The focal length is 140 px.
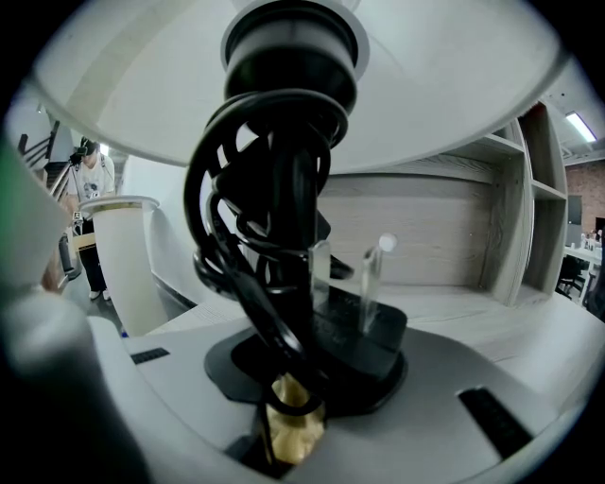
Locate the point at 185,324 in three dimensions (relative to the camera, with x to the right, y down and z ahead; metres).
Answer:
(-0.204, 0.146, 0.182)

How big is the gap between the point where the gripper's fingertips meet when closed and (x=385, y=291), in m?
0.277

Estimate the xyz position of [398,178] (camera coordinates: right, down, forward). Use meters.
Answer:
(0.223, -0.147, 0.287)

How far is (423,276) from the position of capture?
297mm

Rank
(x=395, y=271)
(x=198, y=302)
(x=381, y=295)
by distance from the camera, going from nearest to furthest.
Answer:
(x=381, y=295), (x=395, y=271), (x=198, y=302)

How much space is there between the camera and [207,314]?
8.62 inches

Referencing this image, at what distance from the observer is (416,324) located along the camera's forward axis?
17.9 centimetres

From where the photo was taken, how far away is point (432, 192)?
263mm

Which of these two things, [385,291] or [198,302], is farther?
[198,302]

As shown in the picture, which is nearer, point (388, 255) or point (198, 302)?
point (388, 255)

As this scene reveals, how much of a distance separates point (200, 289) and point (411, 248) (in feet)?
3.123

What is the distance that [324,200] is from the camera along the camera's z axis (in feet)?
1.150

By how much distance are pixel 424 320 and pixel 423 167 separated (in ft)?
1.043

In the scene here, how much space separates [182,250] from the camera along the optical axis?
0.680 metres

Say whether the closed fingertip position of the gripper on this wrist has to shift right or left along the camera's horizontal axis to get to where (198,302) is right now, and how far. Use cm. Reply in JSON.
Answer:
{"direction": "left", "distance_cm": 62.6}

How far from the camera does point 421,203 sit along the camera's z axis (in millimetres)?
280

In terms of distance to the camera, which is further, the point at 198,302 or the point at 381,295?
the point at 198,302

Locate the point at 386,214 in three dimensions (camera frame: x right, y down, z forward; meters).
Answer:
(0.197, -0.063, 0.315)

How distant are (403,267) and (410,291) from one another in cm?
6.2

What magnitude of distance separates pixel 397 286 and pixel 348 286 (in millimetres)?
125

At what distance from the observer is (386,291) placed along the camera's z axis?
0.963 feet

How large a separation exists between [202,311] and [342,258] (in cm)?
33.7

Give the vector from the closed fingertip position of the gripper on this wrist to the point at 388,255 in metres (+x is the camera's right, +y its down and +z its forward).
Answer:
(0.218, -0.014, 0.219)

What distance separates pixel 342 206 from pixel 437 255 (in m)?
0.273

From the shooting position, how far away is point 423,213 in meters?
0.282

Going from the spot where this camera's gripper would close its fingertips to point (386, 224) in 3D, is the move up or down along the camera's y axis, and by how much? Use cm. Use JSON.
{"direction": "up", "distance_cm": 9.1}

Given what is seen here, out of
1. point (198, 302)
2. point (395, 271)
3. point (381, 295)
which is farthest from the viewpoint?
point (198, 302)
